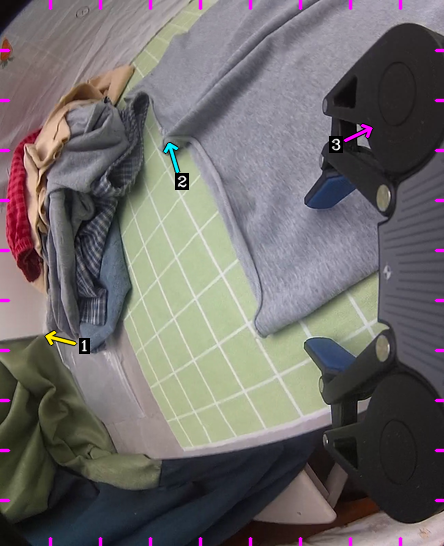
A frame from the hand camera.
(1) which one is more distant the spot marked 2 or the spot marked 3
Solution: the spot marked 2
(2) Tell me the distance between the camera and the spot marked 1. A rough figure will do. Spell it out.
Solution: four hundred nineteen millimetres
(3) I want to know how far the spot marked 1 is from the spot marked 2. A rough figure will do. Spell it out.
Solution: four hundred eighty-eight millimetres
